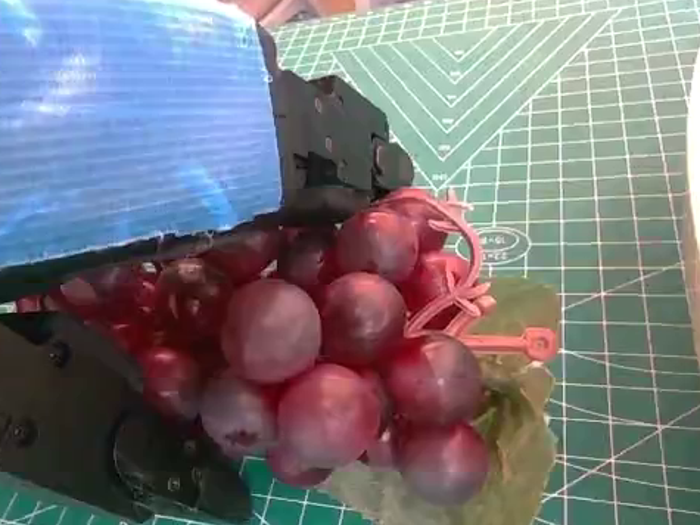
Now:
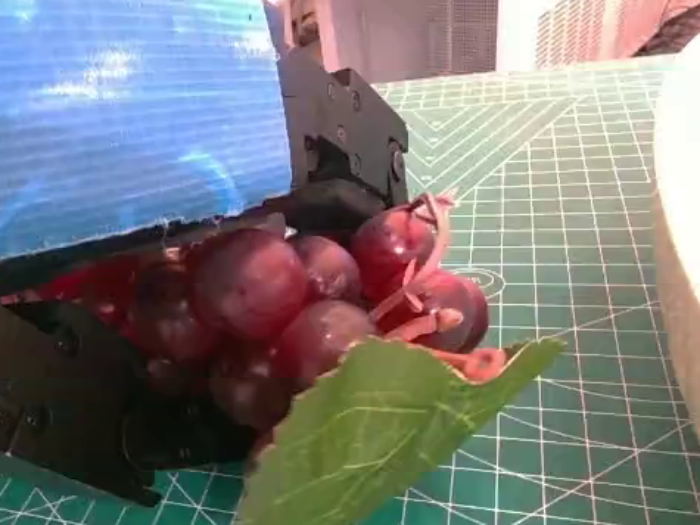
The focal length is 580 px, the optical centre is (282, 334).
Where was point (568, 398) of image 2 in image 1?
[592, 372]
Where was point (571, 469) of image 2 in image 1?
[592, 449]
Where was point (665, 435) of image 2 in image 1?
[690, 410]
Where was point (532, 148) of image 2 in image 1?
[563, 78]
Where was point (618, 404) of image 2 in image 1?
[643, 378]
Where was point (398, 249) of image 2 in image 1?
moved
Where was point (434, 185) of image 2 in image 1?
[455, 129]
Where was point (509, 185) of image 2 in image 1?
[536, 126]
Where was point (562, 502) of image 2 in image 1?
[583, 482]
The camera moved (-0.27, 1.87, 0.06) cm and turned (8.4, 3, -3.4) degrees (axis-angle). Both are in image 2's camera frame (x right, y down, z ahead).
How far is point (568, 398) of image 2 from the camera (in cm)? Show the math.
Match in image 1: (592, 372)
Lens distortion: small
Without the rotation = (592, 372) rotated by (-8.4, -3, 3.4) degrees = (555, 474)
Disparity in y = 474 - 398 = 76 px
Pixels from centre = 474 - 334 = 140 px
Depth = (focal length * move down - pixels from centre * move ahead) / disparity = (580 * 1.87 - 140 * 0.06) / 76 = (1084.6 - 8.4) / 76 = 1076.2 / 76 = 14.2 cm
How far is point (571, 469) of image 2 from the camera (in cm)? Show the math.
Match in image 1: (592, 449)
Lens distortion: small
Without the rotation = (592, 449) rotated by (-8.4, -3, 3.4) degrees = (556, 554)
Disparity in y = 554 - 469 = 85 px
Pixels from centre = 554 - 334 = 220 px
Depth = (focal length * move down - pixels from centre * move ahead) / disparity = (580 * 1.87 - 220 * 0.06) / 85 = (1084.6 - 13.2) / 85 = 1071.4 / 85 = 12.6 cm
